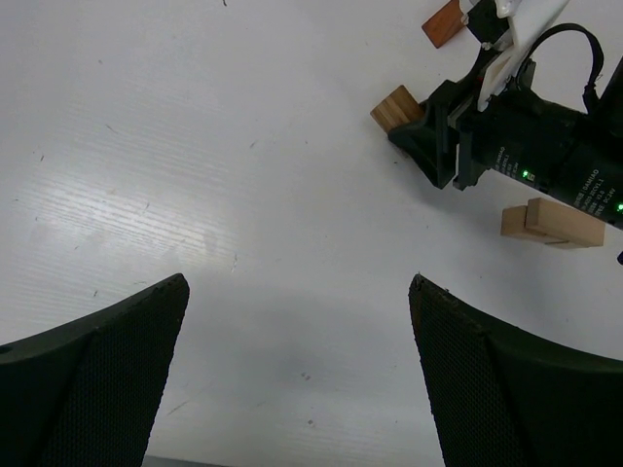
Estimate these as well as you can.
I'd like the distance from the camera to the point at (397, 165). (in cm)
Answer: 38.2 centimeters
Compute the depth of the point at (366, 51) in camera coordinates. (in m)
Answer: 0.383 meters
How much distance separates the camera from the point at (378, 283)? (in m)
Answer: 0.365 meters
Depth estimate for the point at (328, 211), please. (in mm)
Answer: 357 millimeters
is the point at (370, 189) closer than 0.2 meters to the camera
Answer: no
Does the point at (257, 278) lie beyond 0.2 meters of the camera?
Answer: yes
